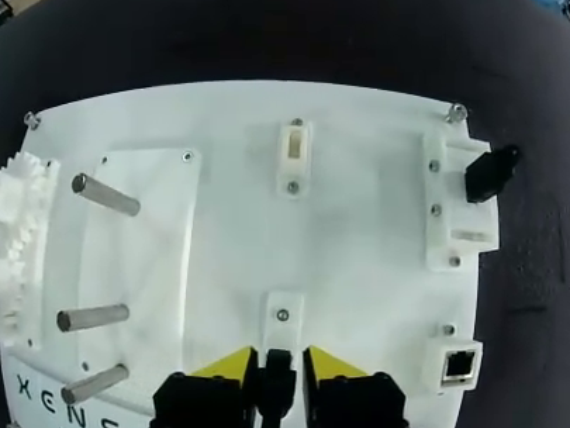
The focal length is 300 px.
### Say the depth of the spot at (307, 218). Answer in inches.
5.2 inches

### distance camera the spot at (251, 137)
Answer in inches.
5.6 inches

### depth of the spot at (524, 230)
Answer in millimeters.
134 millimeters

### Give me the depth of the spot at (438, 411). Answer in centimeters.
10.8 centimeters

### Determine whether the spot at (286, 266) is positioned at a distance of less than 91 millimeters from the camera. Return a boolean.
False

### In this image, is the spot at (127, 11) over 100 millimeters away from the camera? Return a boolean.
True

